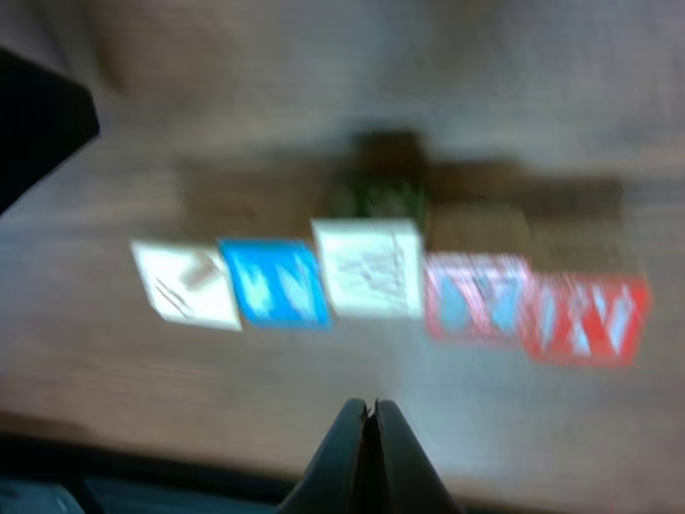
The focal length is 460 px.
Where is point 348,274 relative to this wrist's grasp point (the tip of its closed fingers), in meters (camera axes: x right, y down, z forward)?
(-0.003, -0.029, 0.041)

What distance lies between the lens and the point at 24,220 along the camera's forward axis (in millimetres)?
195

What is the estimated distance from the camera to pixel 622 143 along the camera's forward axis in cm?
12.7

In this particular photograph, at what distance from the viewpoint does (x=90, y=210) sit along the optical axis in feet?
0.604

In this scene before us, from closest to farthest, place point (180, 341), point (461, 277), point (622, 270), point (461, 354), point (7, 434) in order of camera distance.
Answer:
point (461, 277), point (622, 270), point (461, 354), point (180, 341), point (7, 434)

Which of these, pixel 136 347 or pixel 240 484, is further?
pixel 240 484

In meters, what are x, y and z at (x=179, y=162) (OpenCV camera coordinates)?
(-0.056, -0.033, 0.163)

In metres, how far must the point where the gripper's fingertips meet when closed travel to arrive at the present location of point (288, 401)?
0.139

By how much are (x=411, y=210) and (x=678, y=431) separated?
0.505 ft

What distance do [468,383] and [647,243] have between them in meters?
0.089

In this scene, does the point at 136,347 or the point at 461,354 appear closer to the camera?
the point at 461,354

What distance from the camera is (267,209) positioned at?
166 millimetres

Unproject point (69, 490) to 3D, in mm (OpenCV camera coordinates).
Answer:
(-164, 140, 286)

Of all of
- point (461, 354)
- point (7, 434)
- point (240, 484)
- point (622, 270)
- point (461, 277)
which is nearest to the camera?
point (461, 277)

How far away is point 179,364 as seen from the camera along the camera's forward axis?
0.227 metres

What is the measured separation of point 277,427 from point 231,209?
12.6 centimetres

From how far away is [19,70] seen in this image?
11.7 centimetres

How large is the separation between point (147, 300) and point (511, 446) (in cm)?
17.7

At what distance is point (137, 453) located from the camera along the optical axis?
0.932 ft

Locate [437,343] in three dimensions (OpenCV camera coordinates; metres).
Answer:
(0.038, 0.035, 0.184)

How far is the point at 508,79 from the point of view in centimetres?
12.5

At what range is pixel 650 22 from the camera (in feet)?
0.361

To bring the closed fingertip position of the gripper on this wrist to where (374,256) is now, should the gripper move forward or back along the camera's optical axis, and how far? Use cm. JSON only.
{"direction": "forward", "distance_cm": 3.5}

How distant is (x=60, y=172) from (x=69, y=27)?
0.178 feet

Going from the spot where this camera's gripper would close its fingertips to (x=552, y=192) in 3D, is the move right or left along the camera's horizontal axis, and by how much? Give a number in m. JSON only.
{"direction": "right", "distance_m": 0.060}

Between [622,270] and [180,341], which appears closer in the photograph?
[622,270]

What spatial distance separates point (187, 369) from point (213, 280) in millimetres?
98
